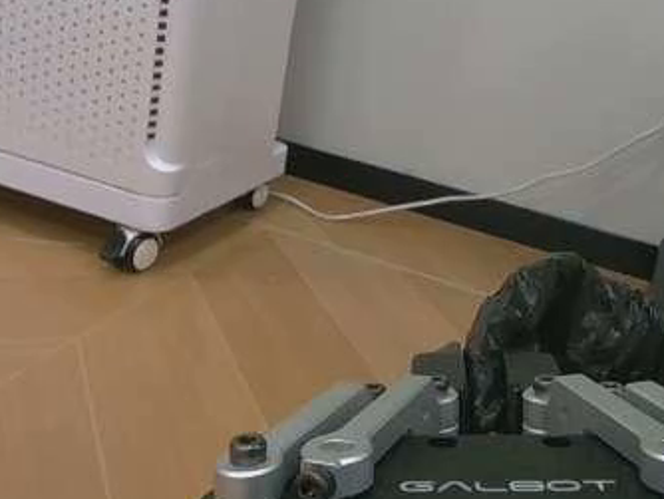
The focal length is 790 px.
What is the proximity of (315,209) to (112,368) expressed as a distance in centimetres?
52.9

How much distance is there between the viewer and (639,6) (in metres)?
1.083

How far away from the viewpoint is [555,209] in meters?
1.231

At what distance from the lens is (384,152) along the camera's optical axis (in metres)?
1.321

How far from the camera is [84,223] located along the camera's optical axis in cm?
108.3

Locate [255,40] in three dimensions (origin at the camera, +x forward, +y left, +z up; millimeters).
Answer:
(1010, 97, 268)

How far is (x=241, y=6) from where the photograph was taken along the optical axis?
0.949 meters

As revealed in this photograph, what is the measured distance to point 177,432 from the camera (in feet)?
2.374

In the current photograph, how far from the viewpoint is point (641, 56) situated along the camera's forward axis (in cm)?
110.3

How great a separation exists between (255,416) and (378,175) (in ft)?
2.128

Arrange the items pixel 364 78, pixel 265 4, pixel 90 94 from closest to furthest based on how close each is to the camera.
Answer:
pixel 90 94 → pixel 265 4 → pixel 364 78

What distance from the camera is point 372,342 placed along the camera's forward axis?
913mm

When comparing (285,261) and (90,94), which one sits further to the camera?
(285,261)

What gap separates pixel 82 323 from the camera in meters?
0.866

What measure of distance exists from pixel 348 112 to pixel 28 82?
533mm

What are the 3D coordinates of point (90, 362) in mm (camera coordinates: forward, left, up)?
(801, 228, -107)

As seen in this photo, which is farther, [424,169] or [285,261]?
[424,169]

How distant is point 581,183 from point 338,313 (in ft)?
1.585

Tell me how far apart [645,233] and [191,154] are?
700mm

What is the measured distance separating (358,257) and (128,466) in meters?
0.522

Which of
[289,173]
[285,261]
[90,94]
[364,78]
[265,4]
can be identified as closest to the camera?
[90,94]

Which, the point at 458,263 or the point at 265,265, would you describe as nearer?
the point at 265,265

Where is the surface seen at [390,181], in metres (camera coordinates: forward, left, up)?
(1.318, -0.100, 0.114)
